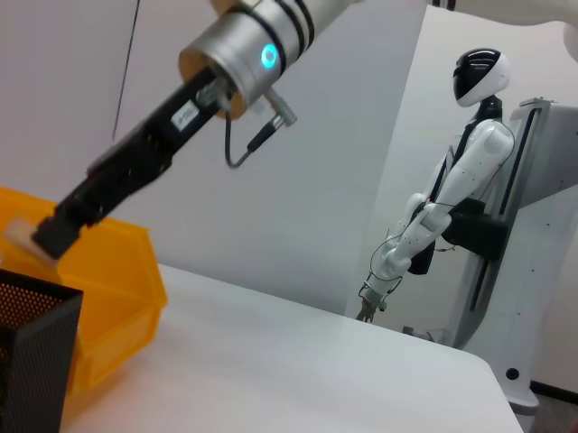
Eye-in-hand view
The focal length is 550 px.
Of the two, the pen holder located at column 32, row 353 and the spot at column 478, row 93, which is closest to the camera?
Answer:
That's the pen holder located at column 32, row 353.
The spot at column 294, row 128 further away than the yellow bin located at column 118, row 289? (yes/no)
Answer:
yes
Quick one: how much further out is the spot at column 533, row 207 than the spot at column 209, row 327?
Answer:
1.214 metres behind.
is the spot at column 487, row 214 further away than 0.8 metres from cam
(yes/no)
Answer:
yes
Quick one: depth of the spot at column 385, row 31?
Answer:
I'd estimate 0.747 metres.
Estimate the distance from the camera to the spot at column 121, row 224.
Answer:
I'd estimate 0.492 metres.
